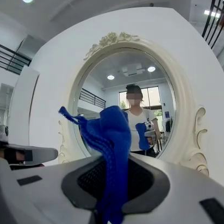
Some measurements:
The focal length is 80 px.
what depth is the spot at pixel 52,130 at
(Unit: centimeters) 42.6cm
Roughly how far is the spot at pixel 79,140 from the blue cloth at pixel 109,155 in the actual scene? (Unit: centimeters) 33.8cm
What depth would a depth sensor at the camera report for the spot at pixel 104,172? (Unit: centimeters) 8.2cm
